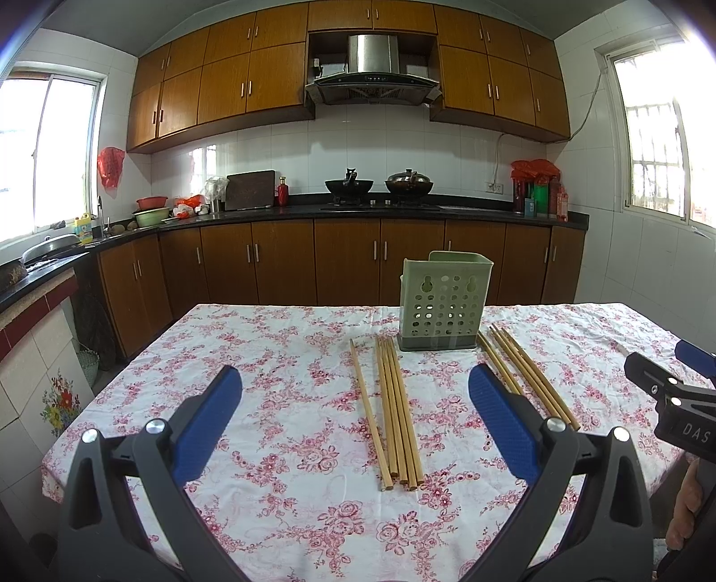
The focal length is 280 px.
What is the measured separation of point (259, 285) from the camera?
166.1 centimetres

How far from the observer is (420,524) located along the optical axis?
0.515ft

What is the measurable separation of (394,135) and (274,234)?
1.195 m

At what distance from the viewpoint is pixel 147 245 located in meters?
1.441

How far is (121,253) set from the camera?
3.901 feet

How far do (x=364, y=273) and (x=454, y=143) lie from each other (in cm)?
131.7

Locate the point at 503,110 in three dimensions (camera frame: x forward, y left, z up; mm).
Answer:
(1418, -1034, 1277)

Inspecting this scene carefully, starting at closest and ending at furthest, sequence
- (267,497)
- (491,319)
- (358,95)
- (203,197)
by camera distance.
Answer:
1. (267,497)
2. (491,319)
3. (358,95)
4. (203,197)

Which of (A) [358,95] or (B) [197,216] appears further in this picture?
(B) [197,216]

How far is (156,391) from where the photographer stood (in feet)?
0.939

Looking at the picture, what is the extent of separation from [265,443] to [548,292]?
6.727 ft

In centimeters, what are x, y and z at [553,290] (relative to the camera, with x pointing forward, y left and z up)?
(163.6, -143.9, 1.3)

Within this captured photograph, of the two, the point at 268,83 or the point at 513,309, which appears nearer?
the point at 513,309

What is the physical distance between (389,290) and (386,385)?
4.415 ft

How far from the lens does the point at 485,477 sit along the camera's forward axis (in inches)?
7.62

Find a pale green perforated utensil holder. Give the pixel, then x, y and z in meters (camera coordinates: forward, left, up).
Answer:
(443,305), at (0.390, -0.128, -0.019)

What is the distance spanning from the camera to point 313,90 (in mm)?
1439

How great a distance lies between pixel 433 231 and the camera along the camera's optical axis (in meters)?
1.538

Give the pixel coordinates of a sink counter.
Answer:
(57, 264)
